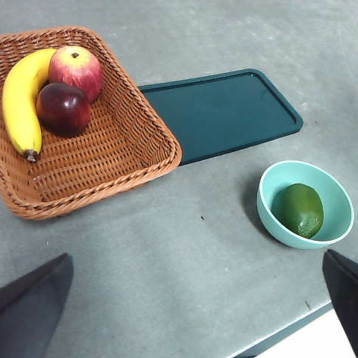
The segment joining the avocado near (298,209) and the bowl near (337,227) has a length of 52 millimeters.
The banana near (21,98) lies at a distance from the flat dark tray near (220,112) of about 286 millimeters.
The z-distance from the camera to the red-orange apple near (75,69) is 439 millimeters.
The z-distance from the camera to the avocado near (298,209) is 408 millimeters.
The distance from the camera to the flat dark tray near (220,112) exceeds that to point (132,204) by 126 millimeters.
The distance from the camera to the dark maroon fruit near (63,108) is 415 millimeters.
